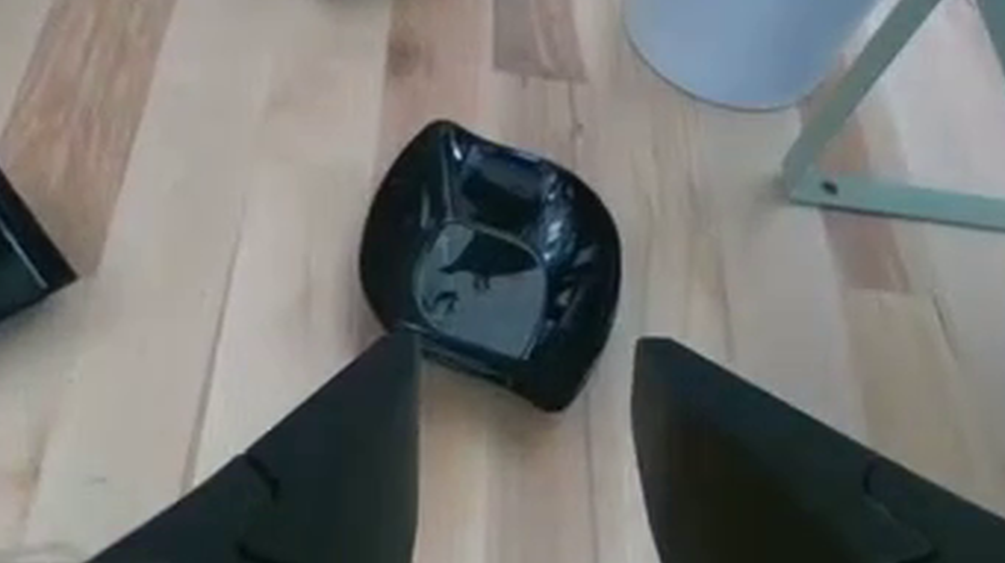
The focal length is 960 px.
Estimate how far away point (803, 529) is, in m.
0.07
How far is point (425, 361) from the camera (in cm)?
29.2
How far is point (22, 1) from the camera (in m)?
0.38
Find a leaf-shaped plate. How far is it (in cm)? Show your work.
Location: (496, 266)
Edge pixels: (373, 205), (611, 315)
Apparent size = sqrt((611 - 373)**2 + (315 - 205)**2) = 262 px
True size ~ 8.5 cm
Distance from the camera = focal length * true size / apparent size = 960 * 8.5 / 262 = 31.1 cm
